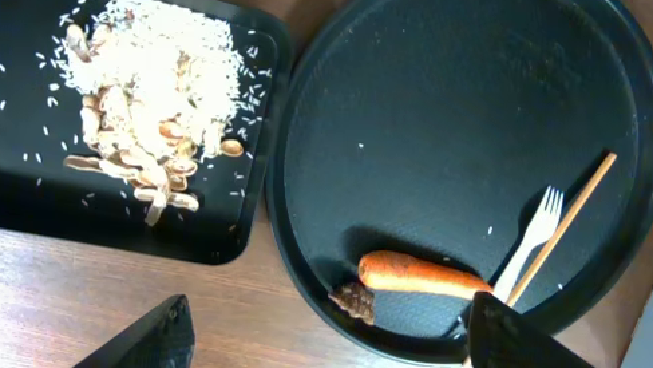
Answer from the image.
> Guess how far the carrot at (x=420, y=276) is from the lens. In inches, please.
14.7 in
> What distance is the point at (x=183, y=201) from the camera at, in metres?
0.347 m
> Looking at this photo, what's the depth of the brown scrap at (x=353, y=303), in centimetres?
37.4 cm
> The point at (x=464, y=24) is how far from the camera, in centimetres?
34.7 cm
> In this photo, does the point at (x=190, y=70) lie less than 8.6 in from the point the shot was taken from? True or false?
false
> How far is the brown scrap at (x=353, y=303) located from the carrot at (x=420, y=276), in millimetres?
61 mm
